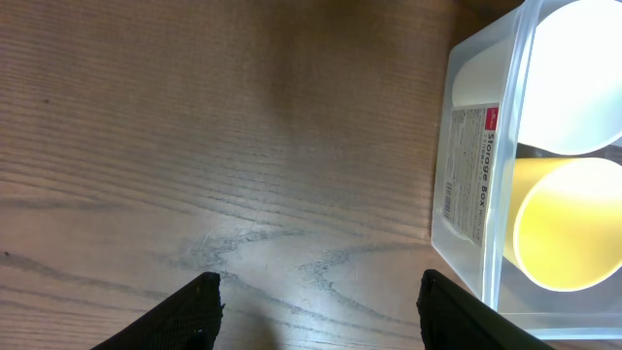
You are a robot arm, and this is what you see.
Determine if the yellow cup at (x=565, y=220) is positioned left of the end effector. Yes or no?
No.
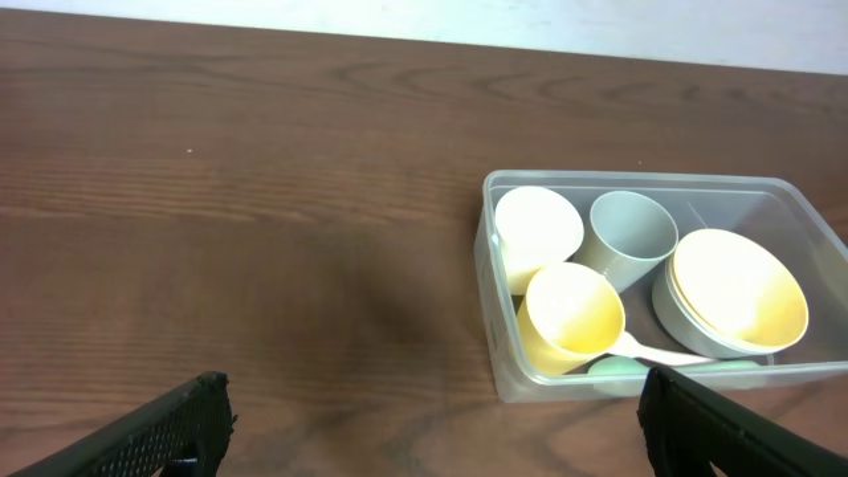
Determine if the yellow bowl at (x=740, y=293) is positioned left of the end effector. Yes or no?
No.
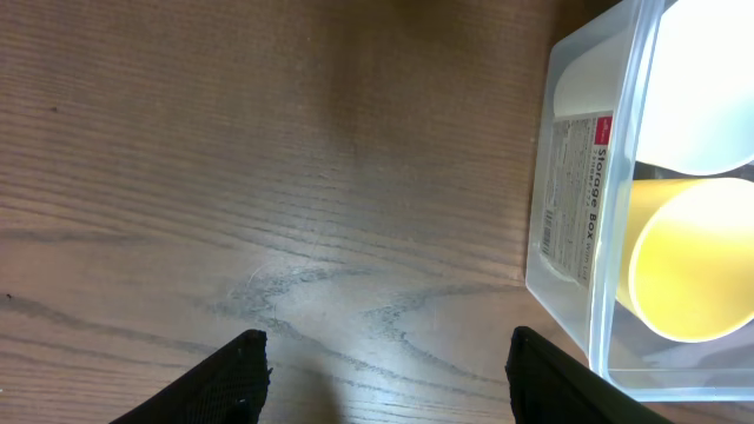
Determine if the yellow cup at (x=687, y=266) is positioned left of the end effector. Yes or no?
No.
